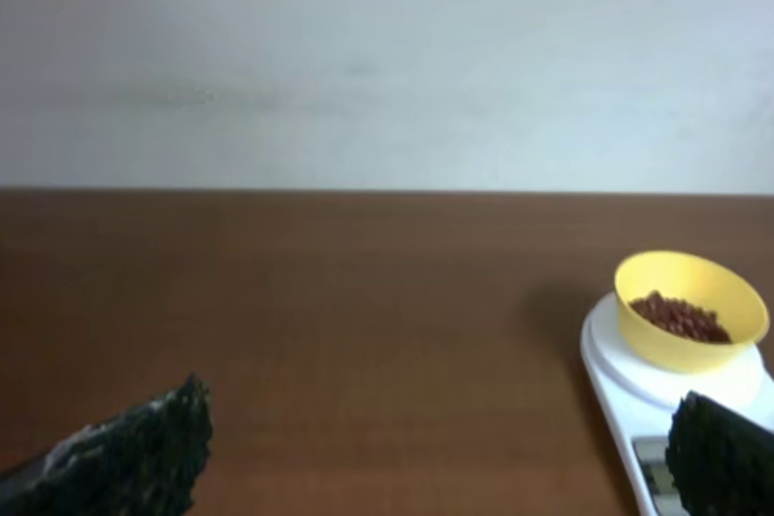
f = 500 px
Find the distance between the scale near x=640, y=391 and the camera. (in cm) About 39.2 cm.
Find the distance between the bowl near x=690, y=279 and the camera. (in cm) About 45.5 cm.
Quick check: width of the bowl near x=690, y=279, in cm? About 11.9 cm, judging by the image.
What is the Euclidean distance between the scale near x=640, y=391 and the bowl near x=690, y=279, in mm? Close to 127 mm.
